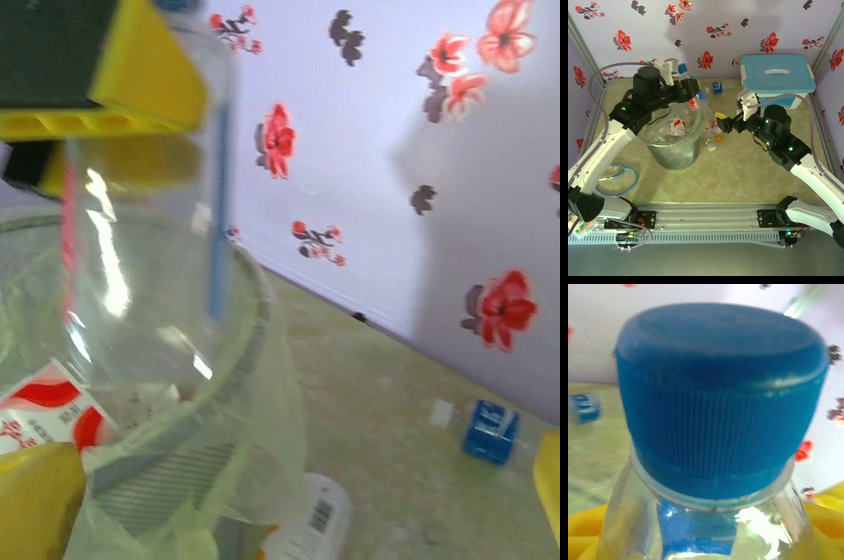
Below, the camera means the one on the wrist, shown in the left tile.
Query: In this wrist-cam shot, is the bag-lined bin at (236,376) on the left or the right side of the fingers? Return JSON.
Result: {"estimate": "left"}
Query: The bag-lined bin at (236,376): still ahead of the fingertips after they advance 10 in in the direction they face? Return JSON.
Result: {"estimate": false}
